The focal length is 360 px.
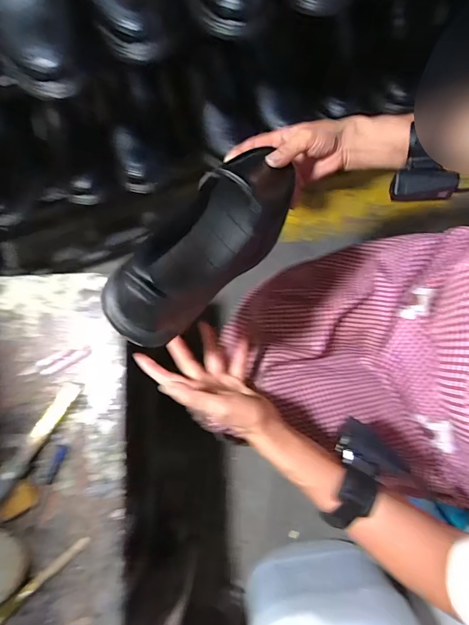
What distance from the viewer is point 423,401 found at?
1.411ft

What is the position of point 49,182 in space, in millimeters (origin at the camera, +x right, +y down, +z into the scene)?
(-314, -222, 618)

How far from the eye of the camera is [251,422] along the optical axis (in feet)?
1.098

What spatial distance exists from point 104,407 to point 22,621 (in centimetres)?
28.4

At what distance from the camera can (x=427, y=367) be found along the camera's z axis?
1.397 feet

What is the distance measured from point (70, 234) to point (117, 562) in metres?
0.793

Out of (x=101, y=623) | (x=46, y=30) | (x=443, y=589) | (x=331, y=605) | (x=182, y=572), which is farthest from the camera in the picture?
(x=182, y=572)

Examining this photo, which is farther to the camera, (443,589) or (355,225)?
(355,225)

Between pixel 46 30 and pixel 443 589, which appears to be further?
pixel 46 30

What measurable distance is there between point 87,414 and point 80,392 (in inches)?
1.30

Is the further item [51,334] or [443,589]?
[51,334]

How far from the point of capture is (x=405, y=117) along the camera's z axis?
409 millimetres

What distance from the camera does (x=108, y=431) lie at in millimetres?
519

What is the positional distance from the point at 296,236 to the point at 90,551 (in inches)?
32.73

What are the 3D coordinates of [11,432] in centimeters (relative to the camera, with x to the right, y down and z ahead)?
(-32.3, 17.5, 52.3)

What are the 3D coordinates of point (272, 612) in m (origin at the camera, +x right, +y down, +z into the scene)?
(0.063, 0.487, 0.571)

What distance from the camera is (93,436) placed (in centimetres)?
51.6

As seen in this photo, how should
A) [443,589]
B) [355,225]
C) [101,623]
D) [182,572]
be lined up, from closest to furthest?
[443,589] < [101,623] < [182,572] < [355,225]

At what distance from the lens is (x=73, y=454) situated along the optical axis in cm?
51.1

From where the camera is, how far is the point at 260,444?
34.1 centimetres

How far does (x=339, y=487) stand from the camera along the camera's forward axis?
1.079 feet

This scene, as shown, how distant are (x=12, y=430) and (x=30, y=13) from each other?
1.665 ft

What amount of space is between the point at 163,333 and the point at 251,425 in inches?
4.74
